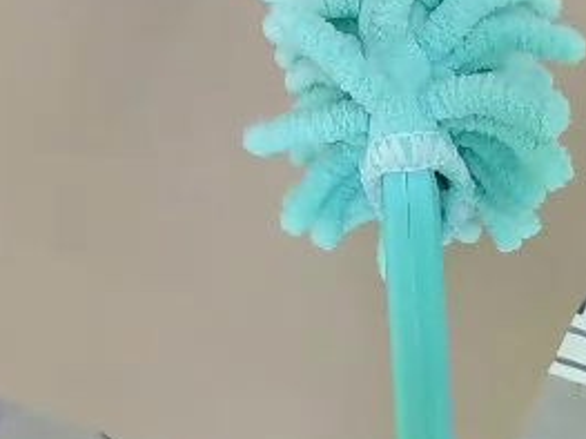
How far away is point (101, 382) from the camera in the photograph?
55.0 centimetres

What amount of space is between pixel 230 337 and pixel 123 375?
3.42 inches

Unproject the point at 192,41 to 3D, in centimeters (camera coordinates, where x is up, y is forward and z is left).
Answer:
(10.2, 45.6, 5.8)

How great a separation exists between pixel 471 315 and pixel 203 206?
0.577 feet

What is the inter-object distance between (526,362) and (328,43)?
0.40 metres

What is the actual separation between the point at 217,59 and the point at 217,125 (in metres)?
0.04

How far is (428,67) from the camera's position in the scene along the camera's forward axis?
0.13 m

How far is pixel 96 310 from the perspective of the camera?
529mm

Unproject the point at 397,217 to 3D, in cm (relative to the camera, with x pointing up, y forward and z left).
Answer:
(0.0, 13.1, -1.7)

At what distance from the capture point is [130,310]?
1.720 ft

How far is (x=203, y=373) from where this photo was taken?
532mm

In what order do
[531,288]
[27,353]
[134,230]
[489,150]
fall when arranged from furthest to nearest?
[27,353], [134,230], [531,288], [489,150]

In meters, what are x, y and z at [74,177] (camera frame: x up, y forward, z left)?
(0.029, 0.499, 0.137)

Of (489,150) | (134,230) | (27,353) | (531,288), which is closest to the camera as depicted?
(489,150)

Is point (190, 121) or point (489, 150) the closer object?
point (489, 150)

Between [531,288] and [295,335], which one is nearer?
[531,288]

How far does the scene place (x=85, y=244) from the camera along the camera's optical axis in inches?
20.22

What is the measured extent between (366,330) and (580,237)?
14.4 centimetres

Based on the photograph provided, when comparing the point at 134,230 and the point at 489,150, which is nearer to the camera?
the point at 489,150

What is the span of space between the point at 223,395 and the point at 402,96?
17.00 inches

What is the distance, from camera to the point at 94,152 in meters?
0.49

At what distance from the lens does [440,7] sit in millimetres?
133

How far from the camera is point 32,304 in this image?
21.15 inches
